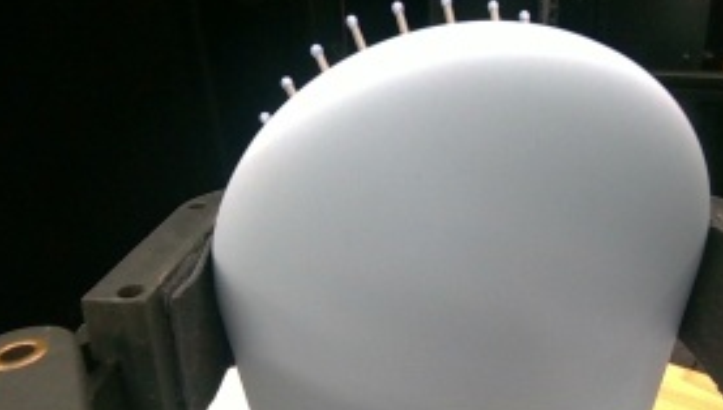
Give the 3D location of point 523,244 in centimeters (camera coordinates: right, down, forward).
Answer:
(2.1, 0.5, 7.2)

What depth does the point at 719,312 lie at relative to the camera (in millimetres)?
82

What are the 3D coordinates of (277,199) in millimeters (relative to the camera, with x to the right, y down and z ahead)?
(-10, -1, 74)

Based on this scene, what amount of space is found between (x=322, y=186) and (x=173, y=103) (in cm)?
126.9

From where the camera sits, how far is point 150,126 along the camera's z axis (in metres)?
1.229

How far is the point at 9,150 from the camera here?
103.6 cm

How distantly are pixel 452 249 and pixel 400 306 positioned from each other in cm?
1.1

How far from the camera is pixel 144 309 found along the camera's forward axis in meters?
0.071

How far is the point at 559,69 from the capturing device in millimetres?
68

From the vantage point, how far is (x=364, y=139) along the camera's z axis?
0.070m

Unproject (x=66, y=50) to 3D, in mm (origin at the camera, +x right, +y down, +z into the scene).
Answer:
(-527, -277, 1073)

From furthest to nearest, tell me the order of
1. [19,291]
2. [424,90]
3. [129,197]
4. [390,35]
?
[390,35] > [129,197] > [19,291] > [424,90]

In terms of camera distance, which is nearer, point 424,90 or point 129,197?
point 424,90

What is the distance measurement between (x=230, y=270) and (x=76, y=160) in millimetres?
1172

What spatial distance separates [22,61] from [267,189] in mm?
1130

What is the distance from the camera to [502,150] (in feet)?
0.228

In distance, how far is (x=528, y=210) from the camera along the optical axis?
0.233 feet

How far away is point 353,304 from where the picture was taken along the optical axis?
76 mm

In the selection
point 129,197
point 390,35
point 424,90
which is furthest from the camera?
point 390,35

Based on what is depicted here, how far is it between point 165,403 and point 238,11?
4.470 ft

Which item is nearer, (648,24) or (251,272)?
(251,272)

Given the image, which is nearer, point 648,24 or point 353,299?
point 353,299

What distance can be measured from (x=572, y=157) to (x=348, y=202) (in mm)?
29
